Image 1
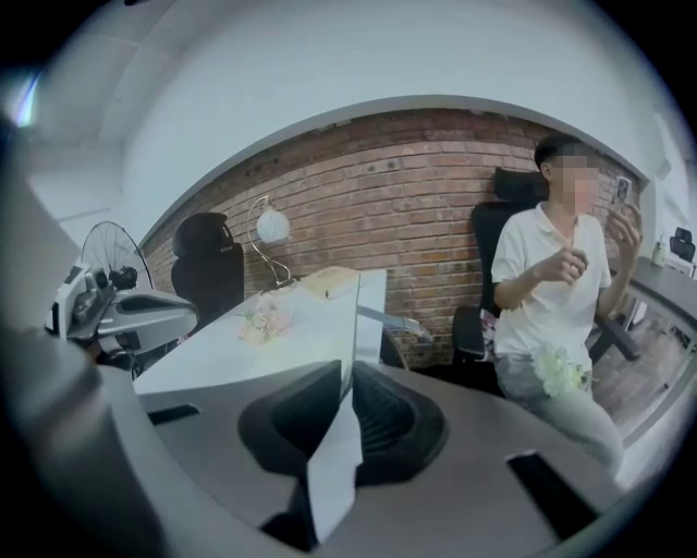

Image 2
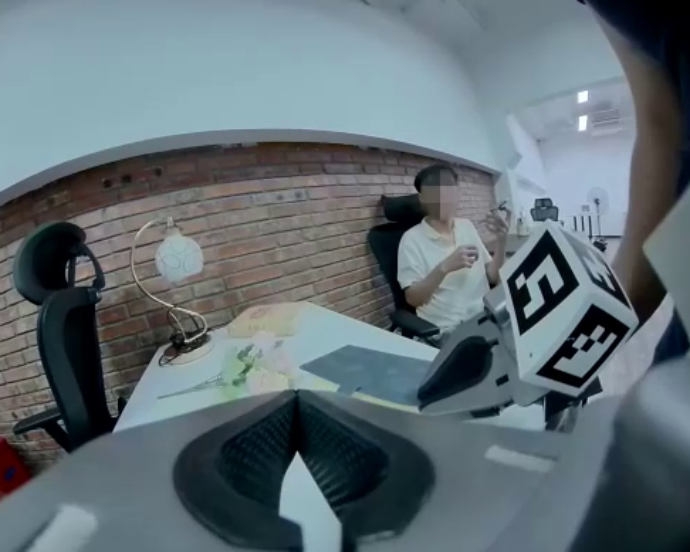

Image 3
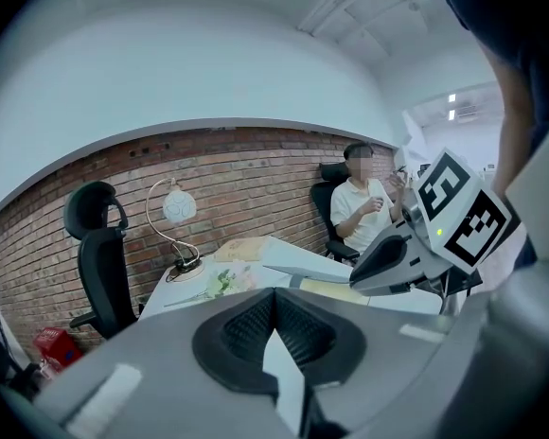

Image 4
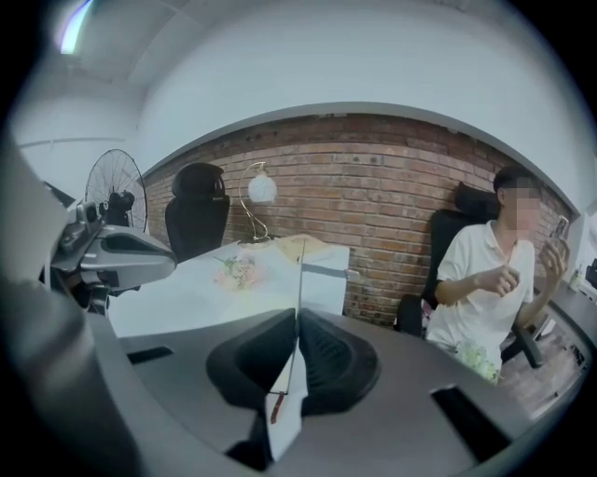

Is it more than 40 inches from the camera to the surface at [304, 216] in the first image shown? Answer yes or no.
no
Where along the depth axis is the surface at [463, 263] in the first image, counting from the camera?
26.7 inches
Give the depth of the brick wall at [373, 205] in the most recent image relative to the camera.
25.4 inches
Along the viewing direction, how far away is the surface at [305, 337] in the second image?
21.1 inches
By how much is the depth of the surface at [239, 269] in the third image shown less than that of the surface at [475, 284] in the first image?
14.0 inches
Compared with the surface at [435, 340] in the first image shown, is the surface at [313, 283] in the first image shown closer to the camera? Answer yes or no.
yes
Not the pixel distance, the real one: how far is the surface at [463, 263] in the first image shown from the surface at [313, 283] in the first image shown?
26.6 inches
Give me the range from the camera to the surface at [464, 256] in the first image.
26.3 inches
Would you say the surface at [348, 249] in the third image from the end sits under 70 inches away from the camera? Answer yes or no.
yes
